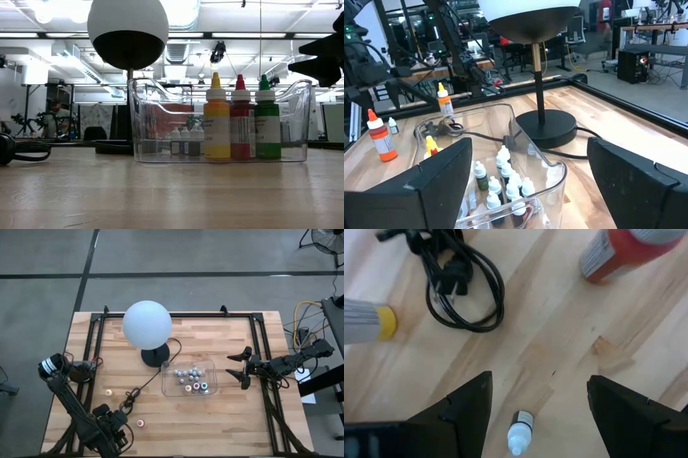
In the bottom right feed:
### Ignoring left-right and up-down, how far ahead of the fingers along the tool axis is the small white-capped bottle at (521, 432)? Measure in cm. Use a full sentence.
Along the gripper's pointing direction, the small white-capped bottle at (521, 432) lies ahead of the fingertips by 3.7 cm.

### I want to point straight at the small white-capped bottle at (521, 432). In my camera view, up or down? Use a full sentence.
To aim directly at the small white-capped bottle at (521, 432), the end effector must shift, in its own camera frame, down.

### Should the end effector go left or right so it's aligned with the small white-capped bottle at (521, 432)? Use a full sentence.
Relative to my fingers, the small white-capped bottle at (521, 432) is on my left.

